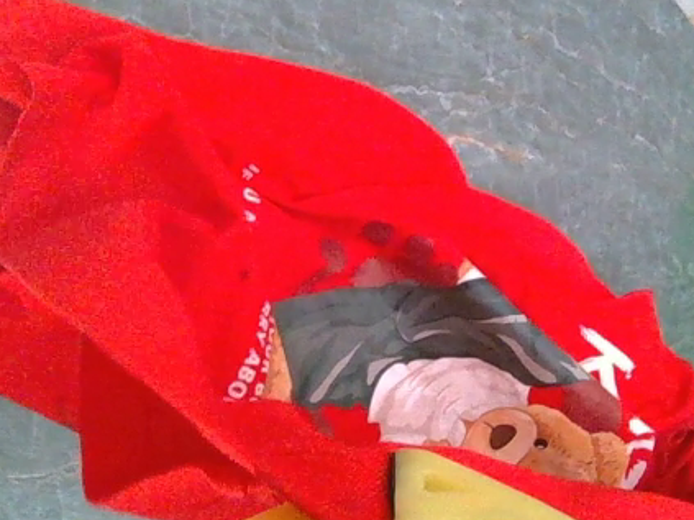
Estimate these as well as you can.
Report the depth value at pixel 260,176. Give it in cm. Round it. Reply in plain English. The distance from the camera to pixel 260,176 is 31 centimeters.
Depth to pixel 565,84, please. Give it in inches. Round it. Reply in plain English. Relative to the camera, pixel 565,84 sits at a depth of 18 inches.
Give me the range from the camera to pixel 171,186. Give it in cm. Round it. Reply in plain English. Pixel 171,186 lies at roughly 28 centimeters from the camera.
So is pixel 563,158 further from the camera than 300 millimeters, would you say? yes
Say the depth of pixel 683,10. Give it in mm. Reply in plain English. In this image, the depth of pixel 683,10 is roughly 573 millimeters.
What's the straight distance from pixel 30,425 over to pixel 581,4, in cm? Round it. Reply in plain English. Pixel 30,425 and pixel 581,4 are 46 centimeters apart.
